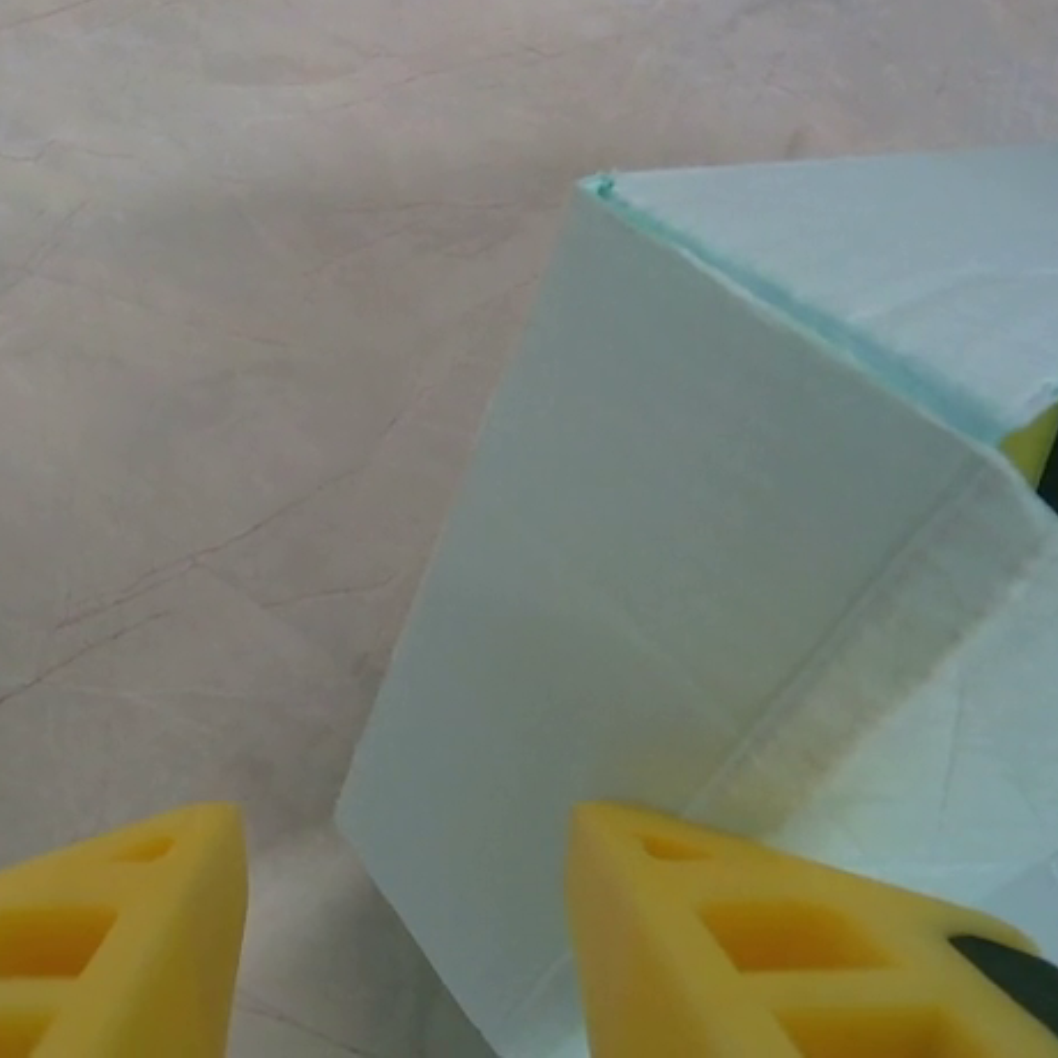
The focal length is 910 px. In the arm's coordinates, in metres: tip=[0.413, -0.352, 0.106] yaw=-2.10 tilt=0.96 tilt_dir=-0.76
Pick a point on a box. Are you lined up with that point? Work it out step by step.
Box: at (665, 578)
Spot straight below the gripper: (266, 901)
Gap right in the picture ≈ 0.016 m
Gap up in the picture ≈ 0.020 m
Picture right, in the arm's axes = (cos(yaw), sin(yaw)) = (cos(-2.10), sin(-2.10)) = (-0.505, -0.863)
Picture up, in the arm's axes = (-sin(yaw), cos(yaw)) = (0.863, -0.505)
Move = gap right · picture right + gap up · picture up = 0.016 · (-0.505, -0.863) + 0.020 · (0.863, -0.505) = (0.009, -0.024) m
Target = tip + move = (0.413, -0.352) + (0.009, -0.024) = (0.422, -0.376) m
Length of the move = √(0.009² + (-0.024)²) = 0.026 m
Lined up (within 0.02 m)? 0.026 ≥ 0.02, so no
